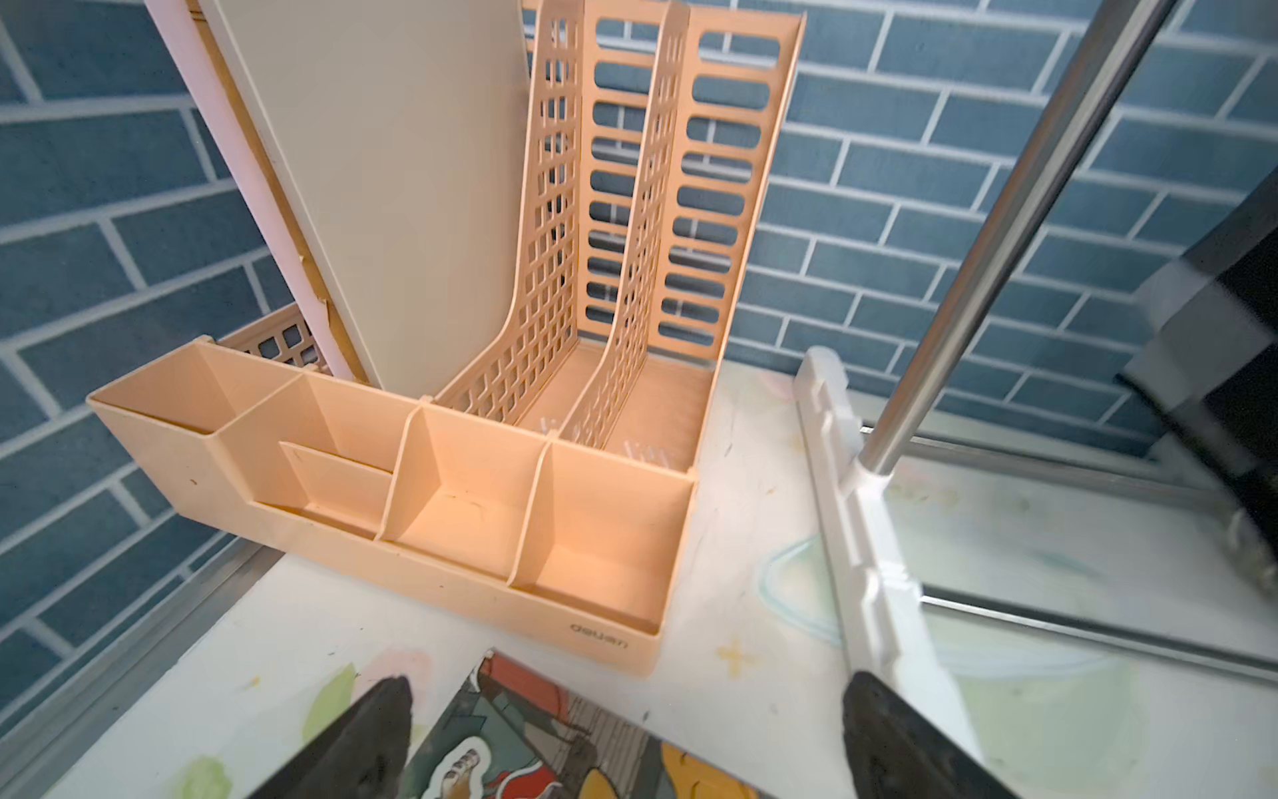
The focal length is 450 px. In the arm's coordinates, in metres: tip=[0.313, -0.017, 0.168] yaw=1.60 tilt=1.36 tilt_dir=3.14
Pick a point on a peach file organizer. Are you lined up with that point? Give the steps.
Peach file organizer: pixel (503, 497)
Going straight down, the gripper lands: below the image
Gap right in the image ≈ -0.061 m
Gap up in the image ≈ 0.153 m
Image right, in the arm's axes = (cos(yaw), sin(yaw)) = (cos(1.60), sin(1.60)) = (-0.029, 1.000)
Image up, in the arm's axes = (-sin(yaw), cos(yaw)) = (-1.000, -0.029)
Move = gap right × image right + gap up × image up = -0.061 × (-0.029, 1.000) + 0.153 × (-1.000, -0.029) = (-0.151, -0.065) m
Target = tip + move = (0.313, -0.017) + (-0.151, -0.065) = (0.162, -0.082) m
Length of the move = √((-0.151)² + (-0.065)²) = 0.164 m
Lined up (within 0.02 m)? 0.164 ≥ 0.02, so no
